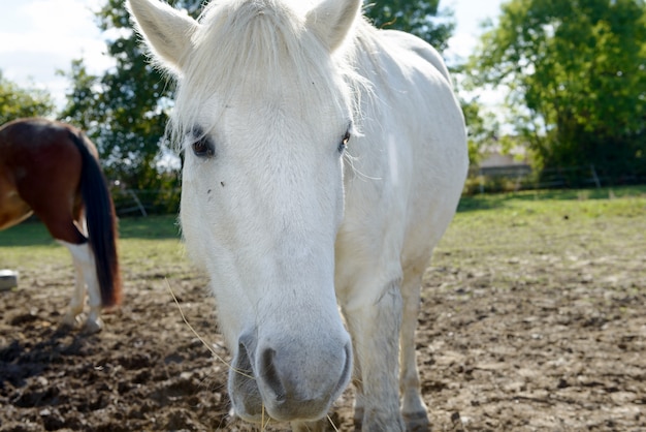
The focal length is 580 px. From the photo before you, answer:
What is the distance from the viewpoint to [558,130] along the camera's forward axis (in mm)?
32250

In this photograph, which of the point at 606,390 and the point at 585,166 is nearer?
the point at 606,390

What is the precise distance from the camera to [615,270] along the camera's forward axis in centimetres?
672

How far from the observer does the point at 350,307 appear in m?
2.54

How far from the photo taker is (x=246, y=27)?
1833mm

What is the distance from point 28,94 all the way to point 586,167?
3037cm

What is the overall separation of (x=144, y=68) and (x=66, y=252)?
1323 cm

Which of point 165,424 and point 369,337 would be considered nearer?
point 369,337

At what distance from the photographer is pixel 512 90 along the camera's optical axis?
3475 centimetres

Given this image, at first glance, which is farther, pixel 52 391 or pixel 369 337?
pixel 52 391

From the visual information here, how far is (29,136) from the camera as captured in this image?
19.5 feet

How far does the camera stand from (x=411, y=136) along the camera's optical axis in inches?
119

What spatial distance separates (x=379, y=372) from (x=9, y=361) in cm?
347

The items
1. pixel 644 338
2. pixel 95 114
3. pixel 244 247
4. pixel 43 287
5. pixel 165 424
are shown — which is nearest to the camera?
pixel 244 247

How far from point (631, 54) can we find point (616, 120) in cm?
412

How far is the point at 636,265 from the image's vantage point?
6.99 metres

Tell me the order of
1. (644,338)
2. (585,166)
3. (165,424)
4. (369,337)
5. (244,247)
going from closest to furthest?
1. (244,247)
2. (369,337)
3. (165,424)
4. (644,338)
5. (585,166)

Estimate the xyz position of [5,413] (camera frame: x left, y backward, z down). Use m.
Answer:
(1.88, -3.45, 1.17)

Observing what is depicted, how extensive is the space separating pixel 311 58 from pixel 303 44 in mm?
55

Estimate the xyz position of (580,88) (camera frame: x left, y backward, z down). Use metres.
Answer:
(-14.02, -31.70, -6.94)

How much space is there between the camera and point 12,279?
23.8ft

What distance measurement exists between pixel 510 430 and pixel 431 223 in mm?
1230

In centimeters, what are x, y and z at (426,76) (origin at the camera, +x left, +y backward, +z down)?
(-67, -375, -89)
